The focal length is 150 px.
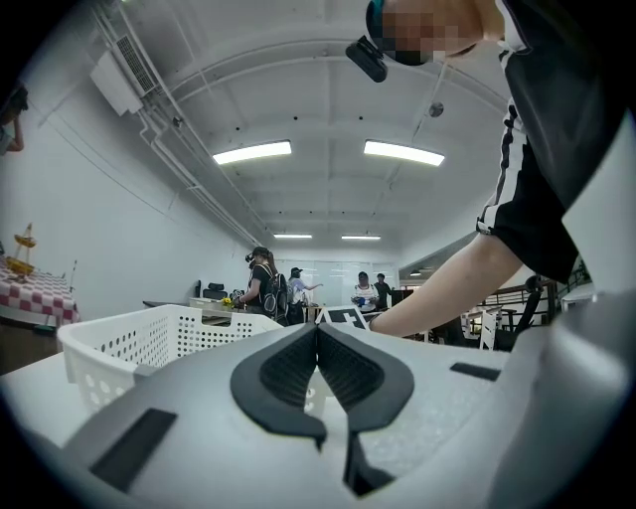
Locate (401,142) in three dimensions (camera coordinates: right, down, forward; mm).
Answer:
(1532, -1986, 2165)

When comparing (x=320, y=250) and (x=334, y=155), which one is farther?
(x=320, y=250)

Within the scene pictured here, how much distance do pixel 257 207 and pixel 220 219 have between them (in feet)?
4.105

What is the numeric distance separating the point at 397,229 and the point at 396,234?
0.246 metres

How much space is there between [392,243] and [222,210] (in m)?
5.596

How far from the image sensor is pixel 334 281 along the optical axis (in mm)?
5128

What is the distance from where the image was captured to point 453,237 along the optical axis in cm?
269.1

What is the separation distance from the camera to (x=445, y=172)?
102.65 inches

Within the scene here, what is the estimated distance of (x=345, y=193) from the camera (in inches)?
149.17

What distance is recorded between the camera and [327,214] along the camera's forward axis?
476.0 cm

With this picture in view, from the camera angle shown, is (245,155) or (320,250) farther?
(320,250)

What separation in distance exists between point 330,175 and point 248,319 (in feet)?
11.298

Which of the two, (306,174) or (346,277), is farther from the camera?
(346,277)

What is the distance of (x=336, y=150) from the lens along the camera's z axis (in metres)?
2.530

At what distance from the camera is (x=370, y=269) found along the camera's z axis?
5.246 m

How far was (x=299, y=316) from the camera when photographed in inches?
110.95

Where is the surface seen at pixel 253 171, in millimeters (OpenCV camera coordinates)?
(-1432, -1815, 3012)
